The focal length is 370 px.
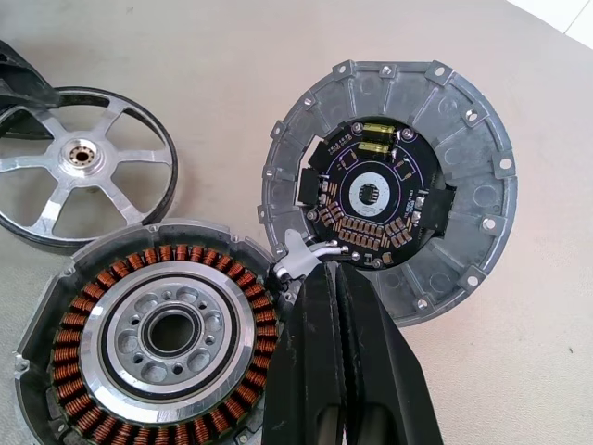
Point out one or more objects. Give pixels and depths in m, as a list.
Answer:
- housing (93,305): 0.134 m
- lid (390,184): 0.126 m

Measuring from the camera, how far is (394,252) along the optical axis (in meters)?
0.125

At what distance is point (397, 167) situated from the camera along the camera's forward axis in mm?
124

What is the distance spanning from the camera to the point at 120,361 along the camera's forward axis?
0.403 ft

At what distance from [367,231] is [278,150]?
0.049 m

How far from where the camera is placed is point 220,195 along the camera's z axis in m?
0.211

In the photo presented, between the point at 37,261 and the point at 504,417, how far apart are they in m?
0.222

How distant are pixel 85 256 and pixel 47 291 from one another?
18 mm

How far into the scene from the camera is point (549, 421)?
0.163m

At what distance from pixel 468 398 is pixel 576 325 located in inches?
3.46

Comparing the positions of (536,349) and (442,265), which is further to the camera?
(536,349)

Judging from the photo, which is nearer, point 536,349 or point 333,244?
point 333,244

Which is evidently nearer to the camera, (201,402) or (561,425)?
(201,402)

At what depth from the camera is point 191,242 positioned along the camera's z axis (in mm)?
157

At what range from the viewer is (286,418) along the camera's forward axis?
59mm

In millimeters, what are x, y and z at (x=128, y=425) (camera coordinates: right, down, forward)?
(-51, 65, 115)

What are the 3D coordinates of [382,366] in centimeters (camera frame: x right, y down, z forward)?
(1.6, 2.6, 6.4)

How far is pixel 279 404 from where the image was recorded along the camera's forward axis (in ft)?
0.201
